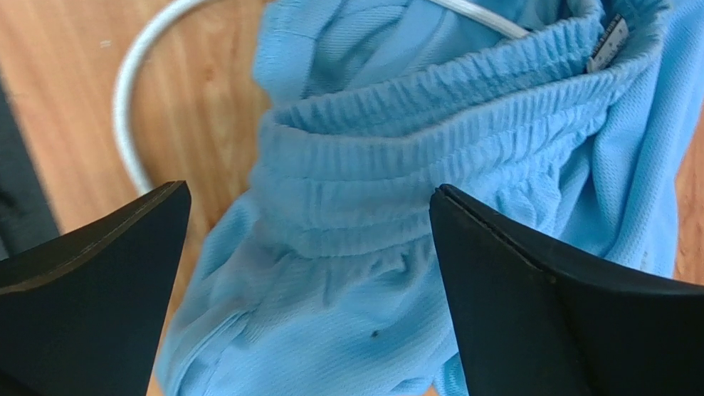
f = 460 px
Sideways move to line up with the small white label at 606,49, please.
Right: 12.0 centimetres

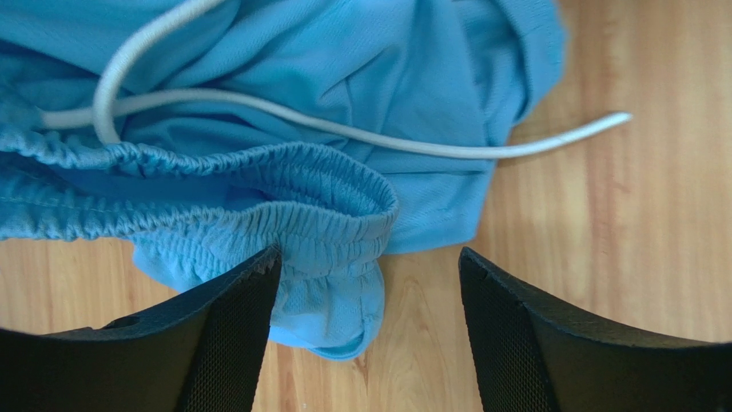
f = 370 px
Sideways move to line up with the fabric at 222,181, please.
Left: 6.3 centimetres

